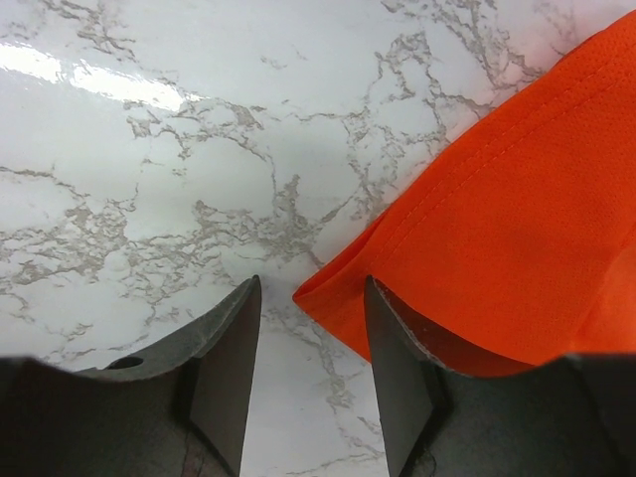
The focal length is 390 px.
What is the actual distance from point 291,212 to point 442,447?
94 millimetres

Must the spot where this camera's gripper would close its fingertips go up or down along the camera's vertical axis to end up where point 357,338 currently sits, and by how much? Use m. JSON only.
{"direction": "down", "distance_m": 0.022}

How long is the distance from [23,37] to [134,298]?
0.090m

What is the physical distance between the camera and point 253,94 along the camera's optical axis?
0.402 feet

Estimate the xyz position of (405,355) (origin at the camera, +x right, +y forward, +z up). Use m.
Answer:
(0.020, 0.084, -0.025)

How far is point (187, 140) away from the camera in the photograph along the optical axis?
0.413 feet

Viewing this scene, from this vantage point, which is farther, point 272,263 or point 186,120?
point 272,263

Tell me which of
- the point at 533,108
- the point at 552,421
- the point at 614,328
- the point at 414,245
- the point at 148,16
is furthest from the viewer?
the point at 614,328

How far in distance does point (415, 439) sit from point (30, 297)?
143 mm

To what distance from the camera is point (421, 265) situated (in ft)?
0.513

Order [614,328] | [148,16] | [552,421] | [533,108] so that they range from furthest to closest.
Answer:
1. [614,328]
2. [533,108]
3. [148,16]
4. [552,421]

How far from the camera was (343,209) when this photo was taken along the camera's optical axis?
144 mm

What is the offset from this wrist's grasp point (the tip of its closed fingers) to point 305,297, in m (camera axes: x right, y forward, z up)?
(-0.002, 0.005, -0.002)

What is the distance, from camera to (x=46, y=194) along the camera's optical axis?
0.127 metres

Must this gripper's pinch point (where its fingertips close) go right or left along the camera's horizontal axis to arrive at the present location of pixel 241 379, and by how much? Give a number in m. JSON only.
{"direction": "left", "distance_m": 0.020}

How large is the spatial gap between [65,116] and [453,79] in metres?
0.124

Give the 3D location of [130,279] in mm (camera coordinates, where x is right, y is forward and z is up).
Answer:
(-69, 145, -15)

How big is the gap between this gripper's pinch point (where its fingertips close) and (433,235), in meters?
0.053

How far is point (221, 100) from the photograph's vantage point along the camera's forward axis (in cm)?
12.2

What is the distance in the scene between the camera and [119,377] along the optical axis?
0.201 feet

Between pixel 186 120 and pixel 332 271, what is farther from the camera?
pixel 332 271

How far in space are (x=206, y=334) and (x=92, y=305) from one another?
0.079m

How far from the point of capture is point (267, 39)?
116mm

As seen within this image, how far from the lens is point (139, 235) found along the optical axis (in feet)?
0.451

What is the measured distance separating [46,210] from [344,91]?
10.7cm

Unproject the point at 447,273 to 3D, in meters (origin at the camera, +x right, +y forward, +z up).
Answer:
(0.054, 0.159, -0.014)

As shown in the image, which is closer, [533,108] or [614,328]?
[533,108]
